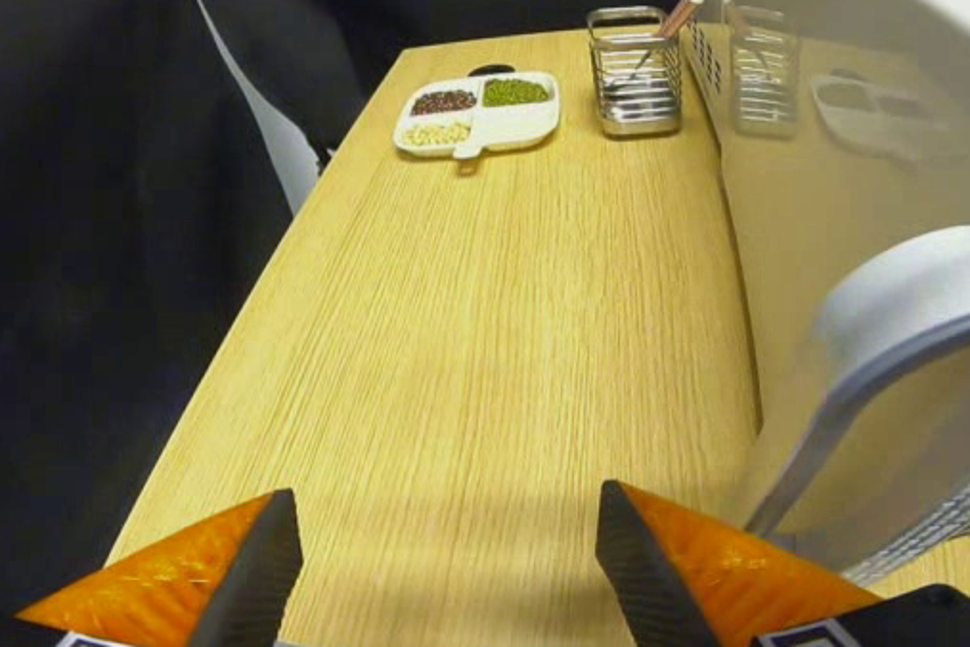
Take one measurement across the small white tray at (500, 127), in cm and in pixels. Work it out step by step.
True size ≈ 17.2 cm
Edges: (395, 126), (560, 108)
Size in the image = sqrt((560 - 395)^2 + (126 - 108)^2) = 166 px
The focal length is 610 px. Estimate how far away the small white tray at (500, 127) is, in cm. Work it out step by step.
Distance from the camera = focal length * true size / size in the image = 610 * 17.2 / 166 = 63.2 cm
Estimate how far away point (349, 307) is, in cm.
43.6
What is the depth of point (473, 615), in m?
0.239
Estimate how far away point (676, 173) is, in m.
0.493
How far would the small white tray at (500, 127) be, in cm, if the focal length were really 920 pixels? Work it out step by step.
Distance from the camera = focal length * true size / size in the image = 920 * 17.2 / 166 = 95.3 cm
